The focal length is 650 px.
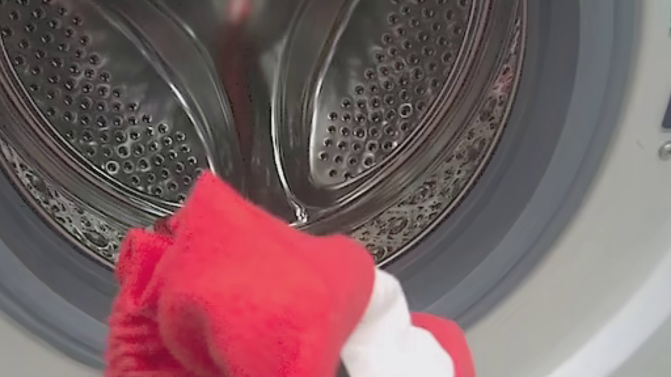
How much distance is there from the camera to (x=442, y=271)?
0.337 metres

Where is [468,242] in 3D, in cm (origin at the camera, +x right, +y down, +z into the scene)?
(6.7, 2.9, 33.2)

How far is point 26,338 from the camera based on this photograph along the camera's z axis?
294 mm

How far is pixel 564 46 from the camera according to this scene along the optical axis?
28.2 centimetres

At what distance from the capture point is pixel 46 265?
29.8cm

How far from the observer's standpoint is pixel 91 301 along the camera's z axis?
31.0 centimetres

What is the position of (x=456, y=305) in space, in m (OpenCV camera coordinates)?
(0.061, 0.061, 0.326)

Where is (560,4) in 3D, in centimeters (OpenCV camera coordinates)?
(9.0, -7.3, 27.5)

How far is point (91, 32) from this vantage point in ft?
1.753

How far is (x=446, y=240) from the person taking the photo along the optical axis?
0.346 m

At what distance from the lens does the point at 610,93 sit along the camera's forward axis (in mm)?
286

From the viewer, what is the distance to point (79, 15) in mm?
529
